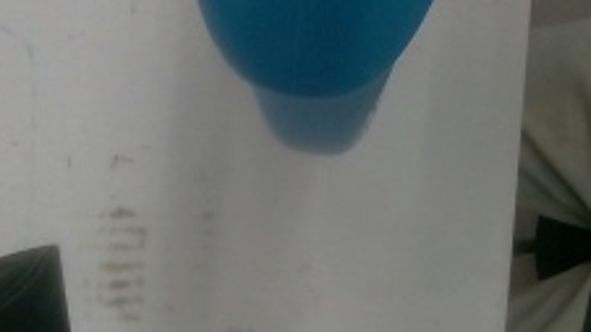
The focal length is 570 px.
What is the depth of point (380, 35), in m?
0.103
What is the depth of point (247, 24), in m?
0.104
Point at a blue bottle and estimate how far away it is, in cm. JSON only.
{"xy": [315, 3], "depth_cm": 9.7}
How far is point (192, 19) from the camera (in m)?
0.348
